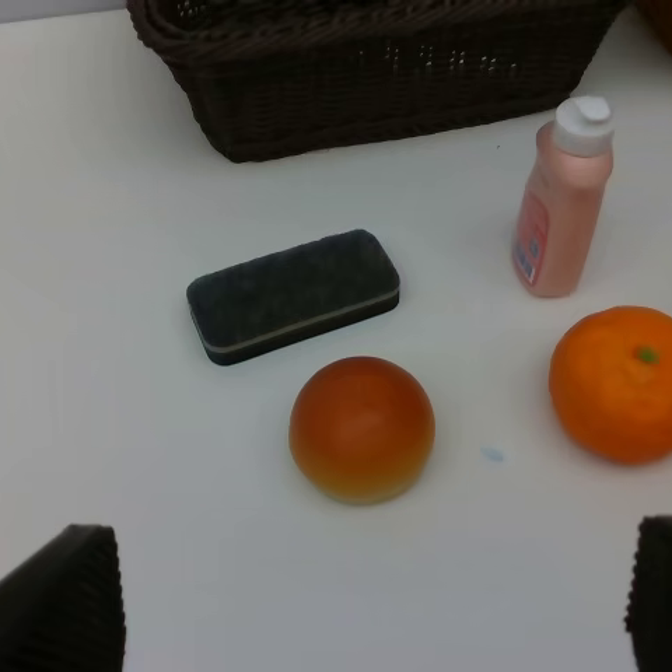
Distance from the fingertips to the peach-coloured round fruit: 8.4 in.
